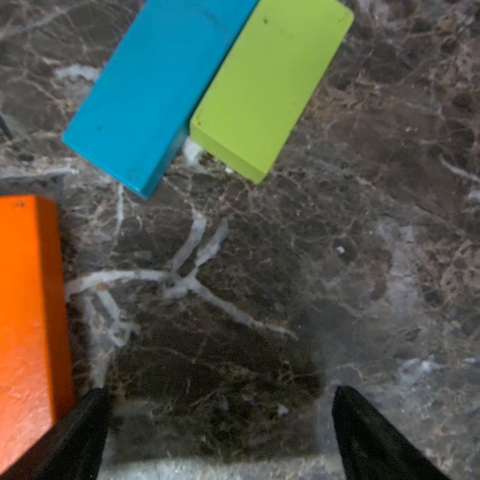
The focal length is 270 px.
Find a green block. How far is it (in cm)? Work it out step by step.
Location: (254, 102)
Edges: (229, 53), (309, 99)
Size in the image = sqrt((309 - 229)^2 + (99 - 53)^2) = 92 px
Actual size ≈ 3.0 cm
Depth = focal length * actual size / size in the image = 270 * 3.0 / 92 = 8.8 cm
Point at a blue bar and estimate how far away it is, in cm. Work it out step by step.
Location: (129, 127)
Edges: (117, 48), (200, 99)
Size in the image = sqrt((200 - 117)^2 + (99 - 48)^2) = 97 px
Actual size ≈ 3.0 cm
Depth = focal length * actual size / size in the image = 270 * 3.0 / 97 = 8.4 cm
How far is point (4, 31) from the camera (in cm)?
9.6
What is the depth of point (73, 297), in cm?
9.8
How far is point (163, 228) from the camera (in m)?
0.101
